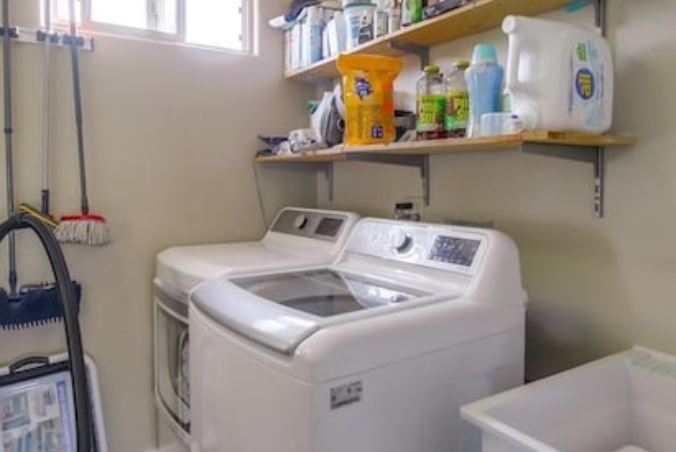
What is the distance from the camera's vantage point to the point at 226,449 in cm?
132

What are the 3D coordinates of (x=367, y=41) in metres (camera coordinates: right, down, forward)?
(0.12, -0.73, 1.95)

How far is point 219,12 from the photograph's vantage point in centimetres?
249

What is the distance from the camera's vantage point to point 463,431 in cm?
124

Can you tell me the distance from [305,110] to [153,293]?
3.91 feet

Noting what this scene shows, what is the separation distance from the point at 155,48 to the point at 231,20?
0.47 m

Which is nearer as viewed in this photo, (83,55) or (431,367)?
(431,367)

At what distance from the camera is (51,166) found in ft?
6.79

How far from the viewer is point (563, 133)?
1.17 metres

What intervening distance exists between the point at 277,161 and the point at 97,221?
2.77ft

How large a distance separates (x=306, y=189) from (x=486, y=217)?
3.80ft

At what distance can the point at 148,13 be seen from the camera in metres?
2.30

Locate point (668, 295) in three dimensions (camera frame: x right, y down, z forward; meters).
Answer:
(0.87, 0.18, 1.28)

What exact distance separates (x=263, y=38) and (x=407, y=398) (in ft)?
6.55

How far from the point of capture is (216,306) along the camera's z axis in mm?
1357

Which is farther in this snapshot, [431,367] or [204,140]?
[204,140]

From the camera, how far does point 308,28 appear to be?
2315 millimetres

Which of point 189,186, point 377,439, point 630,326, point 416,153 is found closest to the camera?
point 377,439

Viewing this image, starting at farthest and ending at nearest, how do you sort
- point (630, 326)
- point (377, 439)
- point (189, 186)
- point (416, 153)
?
point (189, 186) → point (416, 153) → point (630, 326) → point (377, 439)

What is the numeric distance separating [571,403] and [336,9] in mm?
1875

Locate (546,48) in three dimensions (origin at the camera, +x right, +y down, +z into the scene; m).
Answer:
(0.50, -0.43, 1.16)

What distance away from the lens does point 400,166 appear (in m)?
2.13

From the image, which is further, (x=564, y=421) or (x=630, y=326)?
(x=630, y=326)
